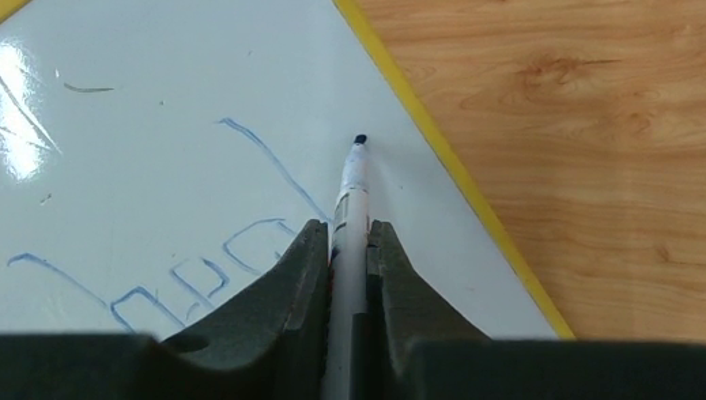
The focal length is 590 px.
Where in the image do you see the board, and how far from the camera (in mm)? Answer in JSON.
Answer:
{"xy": [117, 150], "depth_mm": 179}

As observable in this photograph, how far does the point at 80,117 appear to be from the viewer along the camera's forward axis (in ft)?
0.577

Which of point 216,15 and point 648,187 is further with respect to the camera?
point 648,187

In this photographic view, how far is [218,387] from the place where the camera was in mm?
43

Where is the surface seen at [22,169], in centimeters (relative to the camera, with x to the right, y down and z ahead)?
(-9.9, -0.9, 17.8)

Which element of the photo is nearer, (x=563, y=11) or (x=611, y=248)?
(x=611, y=248)

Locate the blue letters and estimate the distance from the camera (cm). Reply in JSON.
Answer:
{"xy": [214, 272], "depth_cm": 18.8}

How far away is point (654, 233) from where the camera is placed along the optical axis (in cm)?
30.1

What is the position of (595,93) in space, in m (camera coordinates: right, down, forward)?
(0.143, -0.063, 0.335)

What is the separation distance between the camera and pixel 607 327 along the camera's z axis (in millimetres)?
298

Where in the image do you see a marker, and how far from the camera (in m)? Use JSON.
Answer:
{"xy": [348, 211], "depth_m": 0.143}

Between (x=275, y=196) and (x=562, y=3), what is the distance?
0.268 metres

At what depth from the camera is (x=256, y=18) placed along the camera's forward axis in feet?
0.565

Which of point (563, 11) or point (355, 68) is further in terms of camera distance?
point (563, 11)

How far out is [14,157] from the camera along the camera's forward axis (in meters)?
0.176

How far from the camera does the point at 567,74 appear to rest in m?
0.345

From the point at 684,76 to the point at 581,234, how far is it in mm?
109

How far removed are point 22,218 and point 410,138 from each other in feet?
0.396

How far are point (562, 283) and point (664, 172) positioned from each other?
0.269 feet

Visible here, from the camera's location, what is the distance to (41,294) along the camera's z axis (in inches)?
7.42
